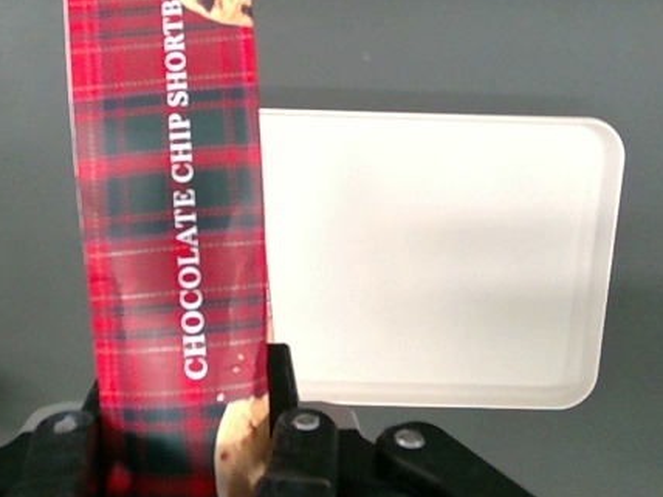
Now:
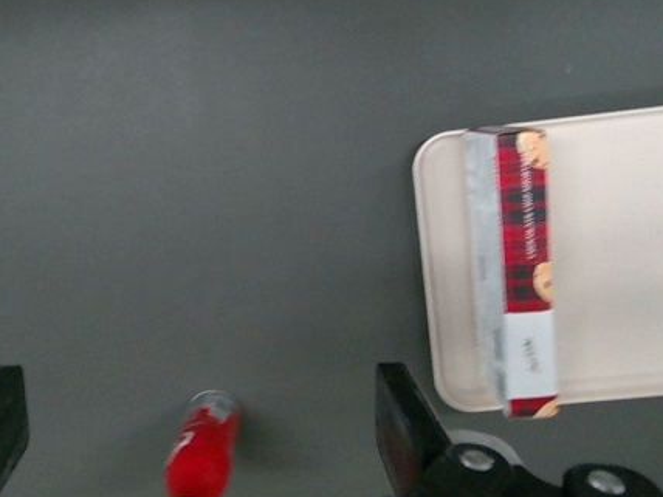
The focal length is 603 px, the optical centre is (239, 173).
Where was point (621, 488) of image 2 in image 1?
on the gripper
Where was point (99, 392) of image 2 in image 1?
out of view
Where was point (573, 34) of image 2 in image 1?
[378, 22]
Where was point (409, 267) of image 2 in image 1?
hidden
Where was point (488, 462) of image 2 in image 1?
on the gripper
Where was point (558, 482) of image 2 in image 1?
on the gripper
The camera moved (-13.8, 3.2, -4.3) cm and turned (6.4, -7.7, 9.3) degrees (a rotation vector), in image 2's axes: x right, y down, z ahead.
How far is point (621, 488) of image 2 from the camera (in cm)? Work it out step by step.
Match in image 1: it moves with the camera, so can't triangulate
Depth by eye ≈ 9.2 cm
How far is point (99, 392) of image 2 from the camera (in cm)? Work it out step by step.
Match in image 1: out of view, so can't triangulate
Depth by eye ≈ 59.7 cm
